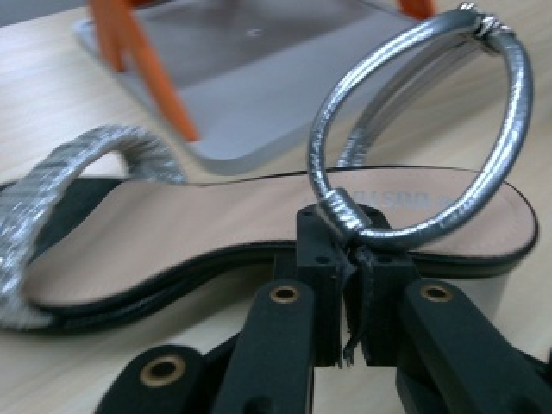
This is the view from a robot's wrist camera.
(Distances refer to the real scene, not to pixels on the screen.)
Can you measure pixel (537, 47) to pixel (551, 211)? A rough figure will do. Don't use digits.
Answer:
Two hundred thirteen millimetres
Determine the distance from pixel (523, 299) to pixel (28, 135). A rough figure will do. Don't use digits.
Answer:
Three hundred four millimetres
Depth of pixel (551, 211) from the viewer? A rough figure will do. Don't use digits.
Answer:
One hundred ninety-two millimetres
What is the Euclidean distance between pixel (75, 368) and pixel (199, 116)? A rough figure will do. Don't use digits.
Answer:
One hundred sixty-three millimetres
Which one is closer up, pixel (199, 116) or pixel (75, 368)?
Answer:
Pixel (75, 368)
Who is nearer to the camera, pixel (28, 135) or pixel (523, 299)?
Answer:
Pixel (523, 299)
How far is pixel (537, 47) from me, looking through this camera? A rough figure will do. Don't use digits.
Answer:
Three hundred eighteen millimetres
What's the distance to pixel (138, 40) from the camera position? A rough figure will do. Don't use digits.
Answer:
Two hundred thirty-four millimetres
